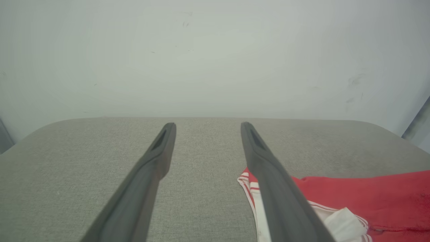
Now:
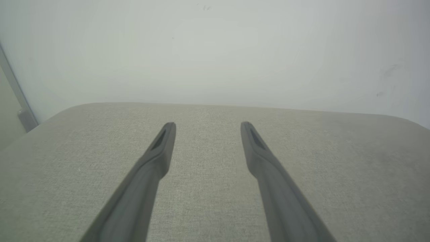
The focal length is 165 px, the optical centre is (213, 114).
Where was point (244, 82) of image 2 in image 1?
[224, 94]
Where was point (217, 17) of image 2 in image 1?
[196, 34]
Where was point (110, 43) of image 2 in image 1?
[89, 58]
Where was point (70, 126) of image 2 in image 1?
[47, 147]
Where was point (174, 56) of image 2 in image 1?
[155, 70]
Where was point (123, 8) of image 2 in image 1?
[102, 24]
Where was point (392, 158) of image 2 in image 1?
[358, 164]
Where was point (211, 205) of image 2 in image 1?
[190, 221]
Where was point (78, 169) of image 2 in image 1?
[57, 193]
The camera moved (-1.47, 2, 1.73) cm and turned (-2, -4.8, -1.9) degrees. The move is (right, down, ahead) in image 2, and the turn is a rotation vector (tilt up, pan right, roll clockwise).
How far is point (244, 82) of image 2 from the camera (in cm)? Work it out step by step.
In image 1: (224, 94)
Lens distortion: small
With the camera's turn undone = (224, 94) rotated by (2, 4.8, 1.9) degrees = (239, 89)
Disparity in y = 89 − 82 = 7 px, too small to triangulate
Estimated depth ≈ 62.3 cm
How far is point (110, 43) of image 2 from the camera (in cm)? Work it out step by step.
In image 1: (89, 58)
Lens distortion: small
With the camera's turn undone = (89, 58) rotated by (2, 4.8, 1.9) degrees = (110, 51)
Disparity in y = 51 − 43 = 8 px, too small to triangulate
Estimated depth ≈ 54.6 cm
